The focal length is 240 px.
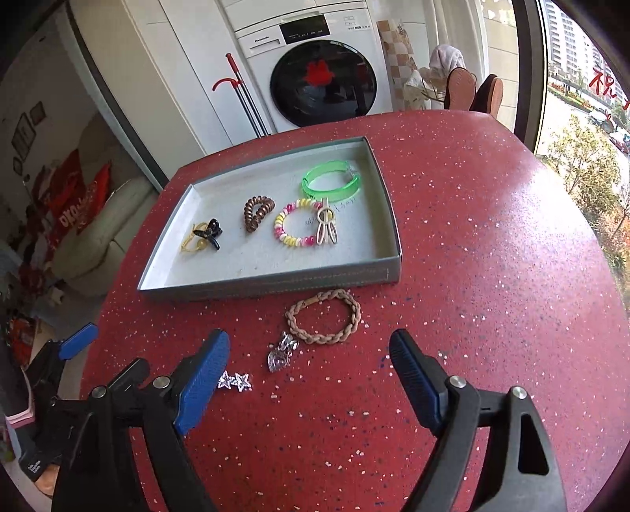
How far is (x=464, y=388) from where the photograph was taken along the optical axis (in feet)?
0.205

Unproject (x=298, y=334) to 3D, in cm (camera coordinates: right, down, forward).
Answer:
(-0.8, 5.3, 19.2)

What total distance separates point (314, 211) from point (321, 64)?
0.993 metres

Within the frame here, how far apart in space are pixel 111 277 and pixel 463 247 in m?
1.334

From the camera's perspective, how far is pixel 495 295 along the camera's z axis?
162mm

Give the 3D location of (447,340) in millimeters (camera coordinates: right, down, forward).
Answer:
(107, 55, 160)

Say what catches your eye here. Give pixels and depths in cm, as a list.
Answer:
- red table [492, 236]: 19.2 cm

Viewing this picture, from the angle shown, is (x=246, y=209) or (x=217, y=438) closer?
(x=217, y=438)

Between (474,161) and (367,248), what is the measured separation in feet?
0.747

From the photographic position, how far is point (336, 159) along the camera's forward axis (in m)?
0.319

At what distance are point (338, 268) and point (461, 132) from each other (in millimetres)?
361

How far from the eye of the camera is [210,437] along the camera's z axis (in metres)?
0.162

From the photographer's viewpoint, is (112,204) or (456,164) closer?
(456,164)

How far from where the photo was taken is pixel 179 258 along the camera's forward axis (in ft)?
0.996

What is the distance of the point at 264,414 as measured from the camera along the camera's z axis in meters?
0.166

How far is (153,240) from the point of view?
372 mm

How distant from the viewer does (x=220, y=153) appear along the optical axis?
1.619ft

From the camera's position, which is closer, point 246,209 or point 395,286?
point 395,286
